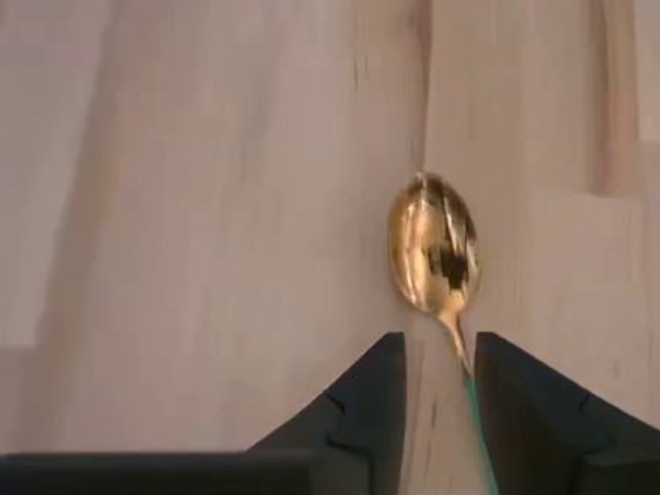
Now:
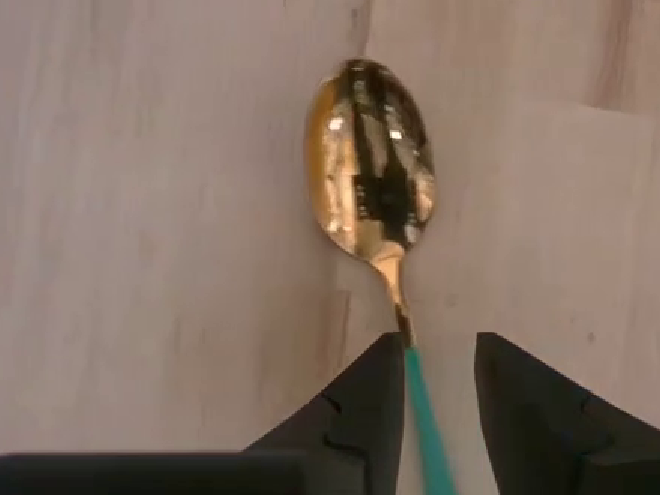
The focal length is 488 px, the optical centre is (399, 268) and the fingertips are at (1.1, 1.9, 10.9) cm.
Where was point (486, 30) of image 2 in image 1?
[506, 147]
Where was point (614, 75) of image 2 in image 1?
[605, 171]
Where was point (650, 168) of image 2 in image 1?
[644, 236]
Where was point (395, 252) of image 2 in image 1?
[456, 305]
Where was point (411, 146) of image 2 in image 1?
[461, 223]
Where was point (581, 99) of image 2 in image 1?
[583, 189]
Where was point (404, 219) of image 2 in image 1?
[460, 277]
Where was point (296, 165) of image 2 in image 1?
[380, 249]
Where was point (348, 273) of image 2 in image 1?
[421, 327]
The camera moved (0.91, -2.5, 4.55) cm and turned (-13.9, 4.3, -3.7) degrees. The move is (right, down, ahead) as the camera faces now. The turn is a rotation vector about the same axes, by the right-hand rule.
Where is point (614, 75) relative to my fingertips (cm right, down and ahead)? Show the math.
Same point in image 1: (605, 171)
Lens distortion: small
Corrected for the turn = (605, 171) rotated by (13.9, -4.3, 3.7) degrees = (587, 58)
Disparity in x = 587 − 614 = -27 px
Pixels from centre = 587 − 399 = 188 px
Depth = (focal length × move right − pixels from centre × move ahead) / disparity = (488 × 0.91 − 188 × 4.55) / (-27) = (444.08 − 855.4) / (-27) = -411.32 / (-27) = 15.2 cm
Right of the camera = (x − centre x) × depth / focal length = (614 − 399) × 15.2 / 488 = 6.7 cm
Down from the camera = (y − centre y) × depth / focal length = (75 − 268) × 15.2 / 488 = -6.0 cm
Offset = (right, down, depth) − fingertips = (6.7, -6.0, 15.2) − (1.1, 1.9, 10.9) = (5.6, -7.9, 4.3) cm
Between the fingers? no
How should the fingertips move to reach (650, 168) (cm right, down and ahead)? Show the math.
Same point in image 1: (644, 236)
Lens distortion: small
Corrected for the turn = (644, 236) rotated by (13.9, -4.3, 3.7) degrees = (614, 131)
Disparity in y = 131 − 168 = -37 px
Pixels from centre = 131 − 268 = -137 px
Depth = (focal length × move down − pixels from centre × move ahead) / disparity = (488 × (-2.5) − (-137) × 4.55) / (-37) = (-1220 − (-623.35)) / (-37) = -596.65 / (-37) = 16.1 cm
Right of the camera = (x − centre x) × depth / focal length = (650 − 399) × 16.1 / 488 = 8.3 cm
Down from the camera = (y − centre y) × depth / focal length = (168 − 268) × 16.1 / 488 = -3.3 cm
Offset = (right, down, depth) − fingertips = (8.3, -3.3, 16.1) − (1.1, 1.9, 10.9) = (7.2, -5.2, 5.2) cm
Between the fingers? no
